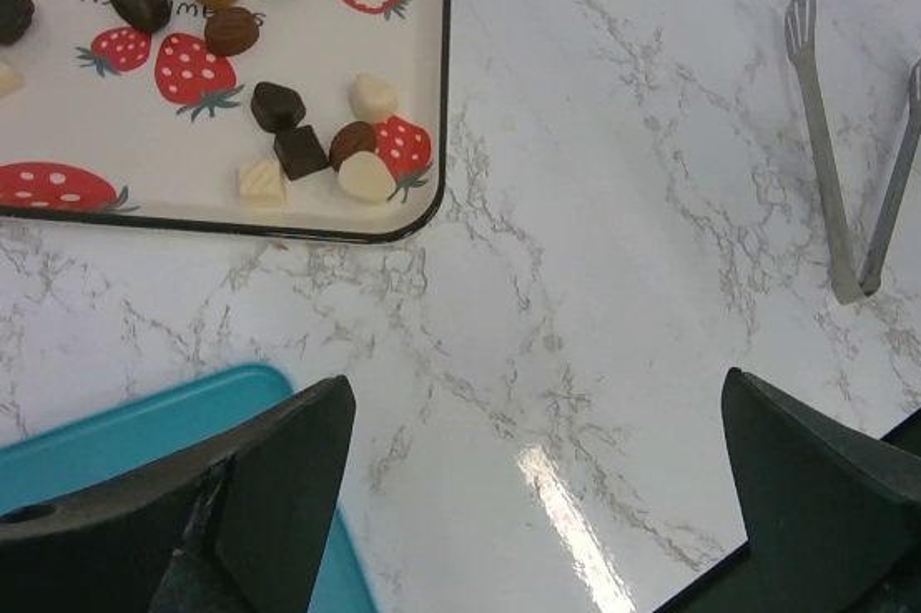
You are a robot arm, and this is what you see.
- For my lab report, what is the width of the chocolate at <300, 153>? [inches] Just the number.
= 1.0
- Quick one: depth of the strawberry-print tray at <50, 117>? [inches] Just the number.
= 14.8
